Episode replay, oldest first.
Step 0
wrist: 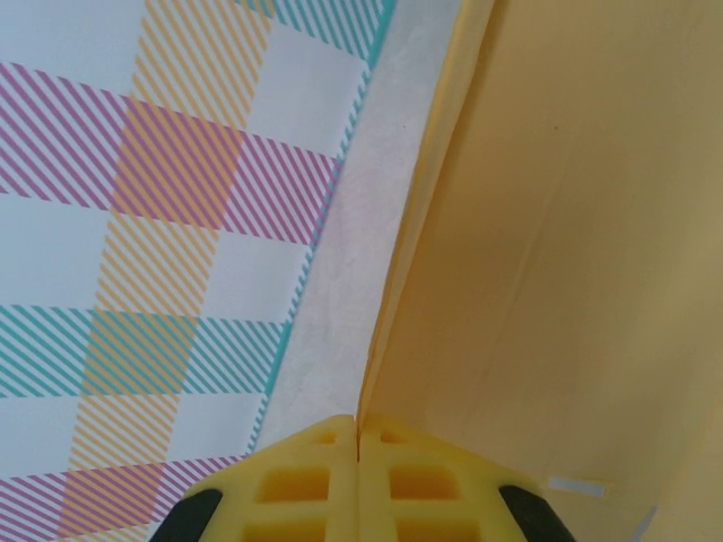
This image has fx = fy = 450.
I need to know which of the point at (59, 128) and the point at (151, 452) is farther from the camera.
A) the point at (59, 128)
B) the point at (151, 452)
B) the point at (151, 452)
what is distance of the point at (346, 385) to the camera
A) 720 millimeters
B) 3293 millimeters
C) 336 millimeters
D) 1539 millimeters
C) 336 millimeters
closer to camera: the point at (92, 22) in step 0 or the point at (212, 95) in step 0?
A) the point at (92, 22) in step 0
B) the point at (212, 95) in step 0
A) the point at (92, 22) in step 0
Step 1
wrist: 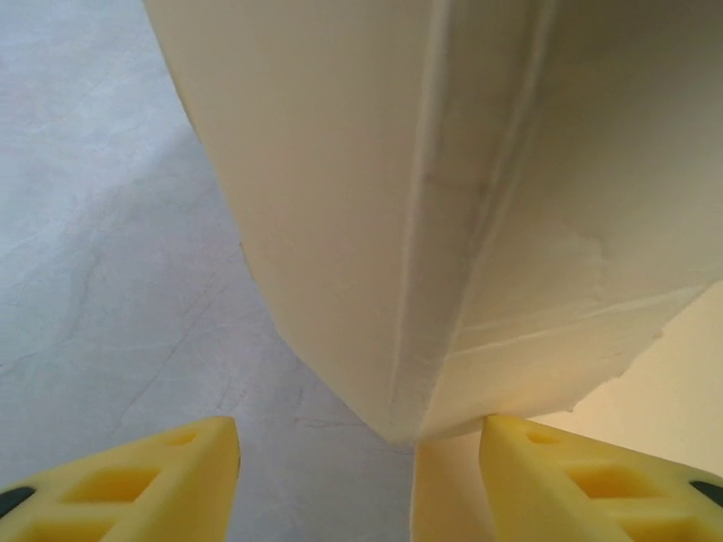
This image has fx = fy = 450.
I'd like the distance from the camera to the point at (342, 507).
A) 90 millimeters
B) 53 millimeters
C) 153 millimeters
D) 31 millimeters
C) 153 millimeters
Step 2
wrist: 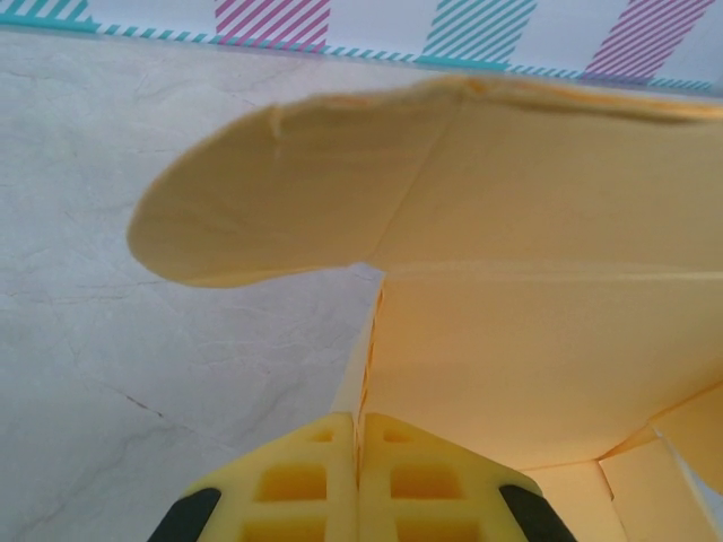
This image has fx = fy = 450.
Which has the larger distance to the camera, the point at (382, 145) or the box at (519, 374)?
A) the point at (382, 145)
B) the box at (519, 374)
B) the box at (519, 374)
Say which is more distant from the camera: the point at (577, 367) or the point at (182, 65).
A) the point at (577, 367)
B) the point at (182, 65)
B) the point at (182, 65)
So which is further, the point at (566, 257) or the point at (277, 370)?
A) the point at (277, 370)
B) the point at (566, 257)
A) the point at (277, 370)
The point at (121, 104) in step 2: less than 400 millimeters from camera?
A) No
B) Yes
B) Yes
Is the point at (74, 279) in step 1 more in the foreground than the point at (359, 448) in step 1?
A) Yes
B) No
B) No
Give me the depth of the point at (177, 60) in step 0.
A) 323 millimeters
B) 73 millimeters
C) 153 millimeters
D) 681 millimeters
A) 323 millimeters
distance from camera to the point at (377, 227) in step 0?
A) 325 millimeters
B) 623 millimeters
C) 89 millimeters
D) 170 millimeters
A) 325 millimeters
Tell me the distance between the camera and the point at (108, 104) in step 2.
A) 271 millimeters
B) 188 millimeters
A) 271 millimeters
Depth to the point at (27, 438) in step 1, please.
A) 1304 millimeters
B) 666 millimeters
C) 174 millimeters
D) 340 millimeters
C) 174 millimeters
